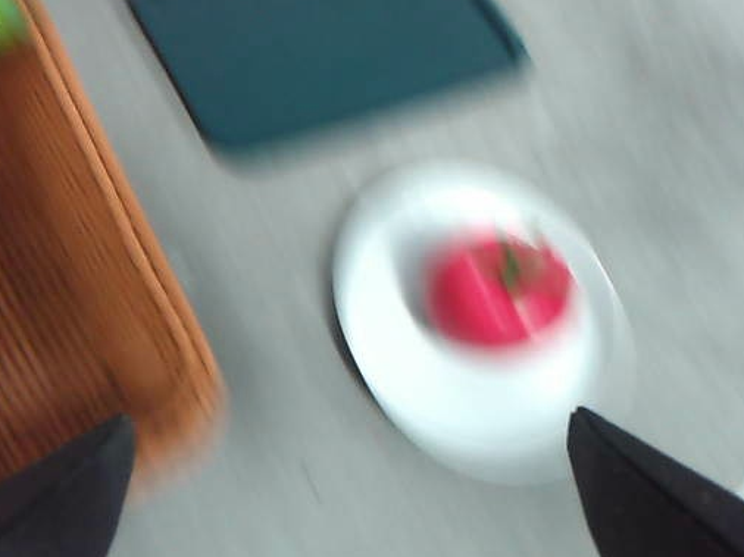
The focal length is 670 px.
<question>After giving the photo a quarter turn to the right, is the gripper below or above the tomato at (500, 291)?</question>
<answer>above</answer>
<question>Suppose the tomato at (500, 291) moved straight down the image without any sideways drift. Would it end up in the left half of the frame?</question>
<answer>no</answer>
